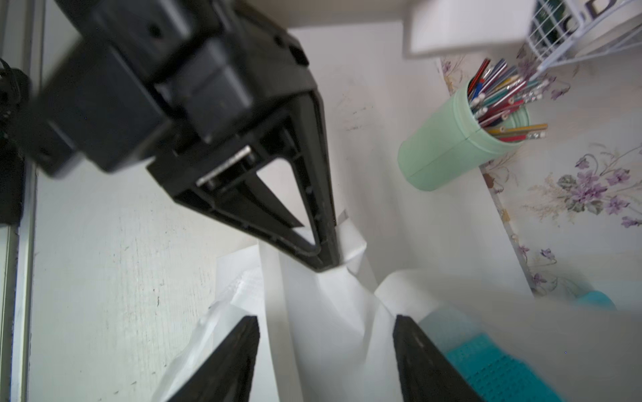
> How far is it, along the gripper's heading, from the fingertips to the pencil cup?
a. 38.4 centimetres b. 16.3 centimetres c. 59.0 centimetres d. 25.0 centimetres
d. 25.0 centimetres
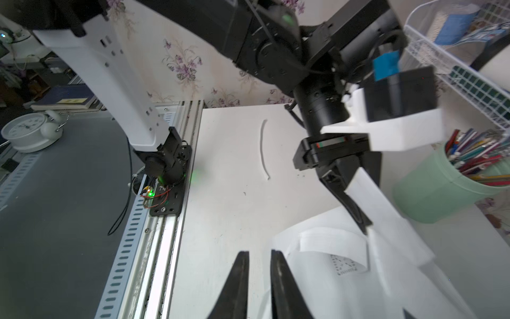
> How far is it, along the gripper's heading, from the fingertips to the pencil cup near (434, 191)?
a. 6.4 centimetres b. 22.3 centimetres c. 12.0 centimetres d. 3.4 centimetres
b. 22.3 centimetres
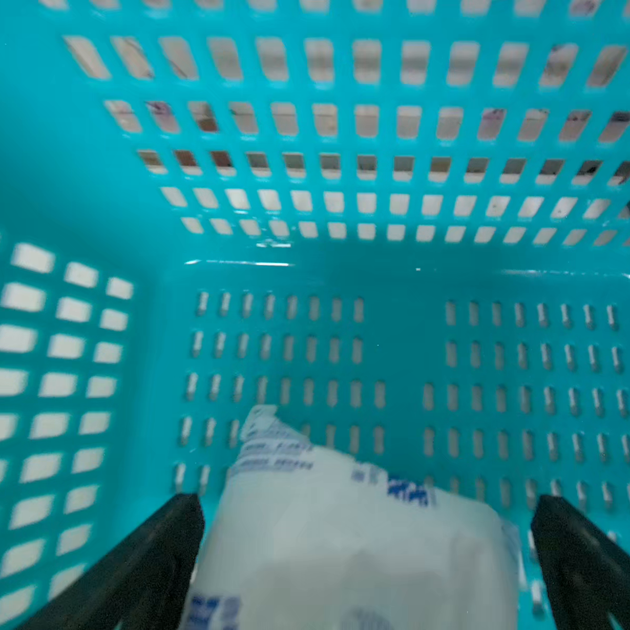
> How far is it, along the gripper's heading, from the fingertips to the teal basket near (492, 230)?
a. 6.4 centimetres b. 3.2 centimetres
a. 6.4 centimetres
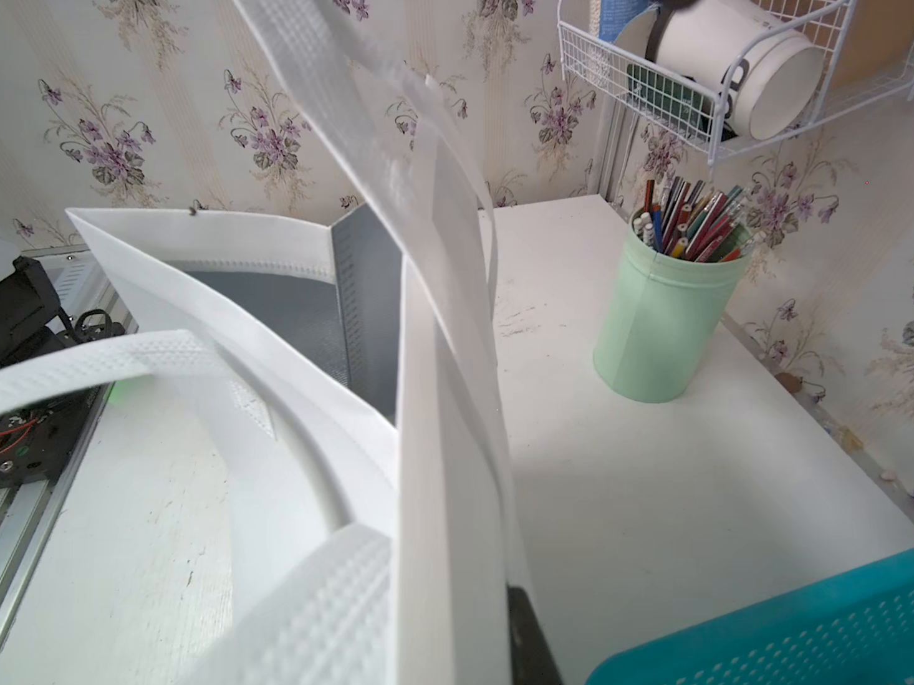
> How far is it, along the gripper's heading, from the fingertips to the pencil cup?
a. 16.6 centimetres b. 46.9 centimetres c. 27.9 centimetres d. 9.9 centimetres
c. 27.9 centimetres
